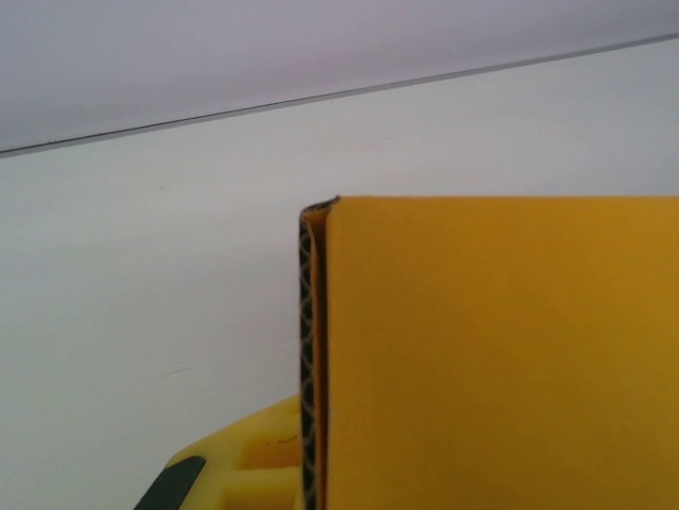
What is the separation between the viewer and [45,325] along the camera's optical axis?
27.8cm

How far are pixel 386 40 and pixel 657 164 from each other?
308 millimetres

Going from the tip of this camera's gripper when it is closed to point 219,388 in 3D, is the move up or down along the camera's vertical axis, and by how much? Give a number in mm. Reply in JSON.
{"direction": "down", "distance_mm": 45}

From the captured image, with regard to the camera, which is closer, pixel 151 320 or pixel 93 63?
pixel 151 320

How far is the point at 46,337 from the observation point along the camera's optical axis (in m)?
0.272

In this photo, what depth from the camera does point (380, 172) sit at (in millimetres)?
371

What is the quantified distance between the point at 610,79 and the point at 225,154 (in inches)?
17.10

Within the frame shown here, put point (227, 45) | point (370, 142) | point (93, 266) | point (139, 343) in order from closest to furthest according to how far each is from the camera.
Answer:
point (139, 343) → point (93, 266) → point (370, 142) → point (227, 45)

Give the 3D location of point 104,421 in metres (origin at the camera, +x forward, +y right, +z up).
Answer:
(0.237, -0.133, -0.095)

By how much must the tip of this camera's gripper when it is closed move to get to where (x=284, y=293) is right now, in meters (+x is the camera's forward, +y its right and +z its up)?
(0.197, -0.038, 0.008)

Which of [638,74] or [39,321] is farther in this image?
[638,74]

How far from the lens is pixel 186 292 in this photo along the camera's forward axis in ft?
0.960

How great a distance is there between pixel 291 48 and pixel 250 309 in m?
0.332

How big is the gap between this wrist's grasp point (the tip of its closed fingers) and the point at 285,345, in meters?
0.177

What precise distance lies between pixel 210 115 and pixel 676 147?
458 millimetres

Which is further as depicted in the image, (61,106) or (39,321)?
(61,106)

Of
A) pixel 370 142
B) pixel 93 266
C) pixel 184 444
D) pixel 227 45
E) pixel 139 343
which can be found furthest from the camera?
pixel 227 45

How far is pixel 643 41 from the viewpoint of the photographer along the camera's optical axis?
20.95 inches

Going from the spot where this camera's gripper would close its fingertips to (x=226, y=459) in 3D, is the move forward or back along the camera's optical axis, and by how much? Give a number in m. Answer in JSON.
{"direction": "back", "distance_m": 0.031}

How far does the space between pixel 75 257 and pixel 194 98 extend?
246 millimetres

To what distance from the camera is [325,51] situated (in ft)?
1.578

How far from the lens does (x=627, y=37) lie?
0.533 meters

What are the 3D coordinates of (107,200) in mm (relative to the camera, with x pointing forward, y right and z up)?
(355, -196, 47)

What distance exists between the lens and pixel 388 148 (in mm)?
393

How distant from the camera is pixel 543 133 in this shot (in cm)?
40.3

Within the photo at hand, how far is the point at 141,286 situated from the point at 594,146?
414 millimetres

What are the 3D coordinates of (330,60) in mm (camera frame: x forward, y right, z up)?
(488, -7, 229)
